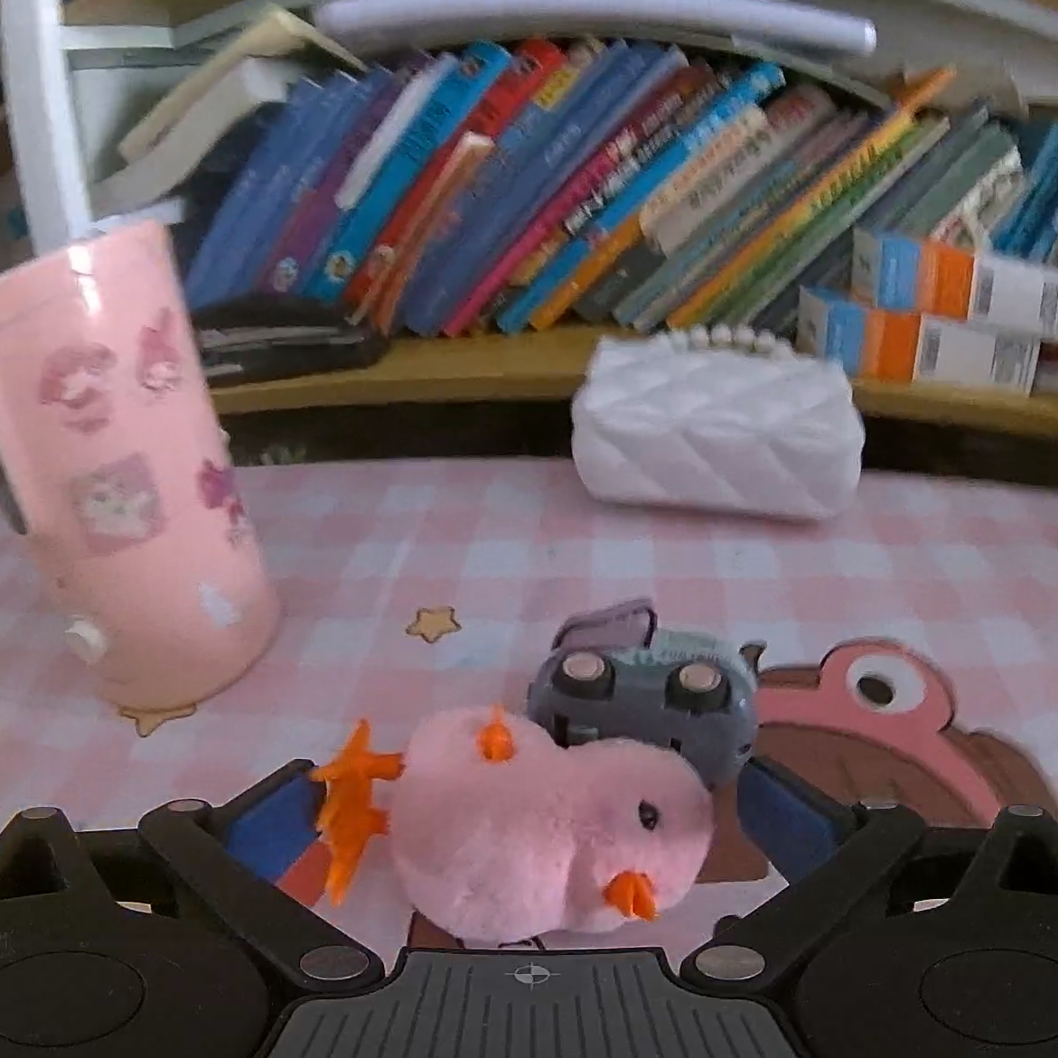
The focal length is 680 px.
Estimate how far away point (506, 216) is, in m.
0.353
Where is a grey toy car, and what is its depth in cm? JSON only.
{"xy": [620, 674], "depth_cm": 16.9}
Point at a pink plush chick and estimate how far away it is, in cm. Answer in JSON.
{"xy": [514, 837], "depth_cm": 13.2}
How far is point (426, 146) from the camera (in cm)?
32.8
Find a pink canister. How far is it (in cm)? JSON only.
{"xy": [88, 393], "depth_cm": 15.5}
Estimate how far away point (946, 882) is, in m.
0.078
